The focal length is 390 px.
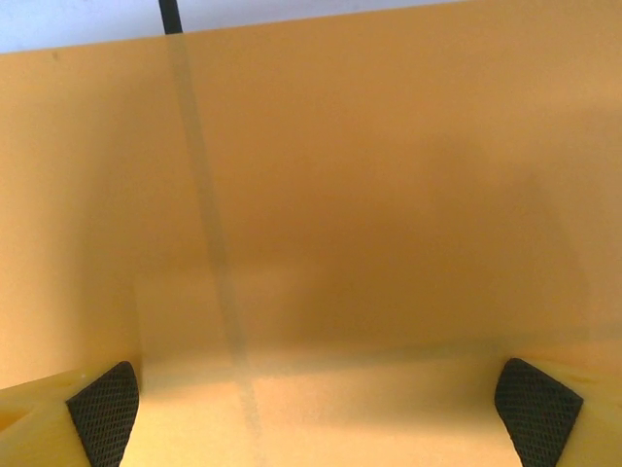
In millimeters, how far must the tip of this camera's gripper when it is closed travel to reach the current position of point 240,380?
20

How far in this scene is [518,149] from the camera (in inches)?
3.18

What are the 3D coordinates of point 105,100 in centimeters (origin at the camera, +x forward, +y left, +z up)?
(8.5, 4.6, 3.0)

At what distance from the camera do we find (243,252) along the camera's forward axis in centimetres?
8.9

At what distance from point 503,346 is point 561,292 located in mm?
18

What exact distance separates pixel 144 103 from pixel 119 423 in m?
0.07

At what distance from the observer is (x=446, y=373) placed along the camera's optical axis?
9.1cm

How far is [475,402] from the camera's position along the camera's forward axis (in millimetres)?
92

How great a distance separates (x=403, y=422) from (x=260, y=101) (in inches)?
3.26

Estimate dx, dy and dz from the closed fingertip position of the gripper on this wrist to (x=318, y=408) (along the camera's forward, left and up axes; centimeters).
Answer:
(0.2, 0.0, -0.8)

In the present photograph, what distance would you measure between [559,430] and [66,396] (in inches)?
3.70

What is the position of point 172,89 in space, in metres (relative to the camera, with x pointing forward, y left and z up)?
(0.083, 0.030, 0.032)

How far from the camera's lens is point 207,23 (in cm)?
8.0

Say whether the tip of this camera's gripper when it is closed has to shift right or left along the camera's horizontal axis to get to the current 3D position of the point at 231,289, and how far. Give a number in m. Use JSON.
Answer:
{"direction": "left", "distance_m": 0.021}

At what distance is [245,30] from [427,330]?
77 mm

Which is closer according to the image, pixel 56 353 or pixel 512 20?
pixel 512 20

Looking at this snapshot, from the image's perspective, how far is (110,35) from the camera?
0.08 meters

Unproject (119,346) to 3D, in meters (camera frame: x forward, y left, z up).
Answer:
(0.095, 0.048, -0.027)

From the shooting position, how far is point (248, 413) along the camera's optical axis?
0.316ft

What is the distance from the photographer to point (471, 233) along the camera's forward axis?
8.5 centimetres

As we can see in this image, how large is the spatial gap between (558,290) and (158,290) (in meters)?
0.09

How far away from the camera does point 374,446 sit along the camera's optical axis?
0.10 meters

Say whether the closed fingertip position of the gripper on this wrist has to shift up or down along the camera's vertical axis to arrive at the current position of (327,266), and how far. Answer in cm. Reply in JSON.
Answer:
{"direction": "up", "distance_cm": 2.8}
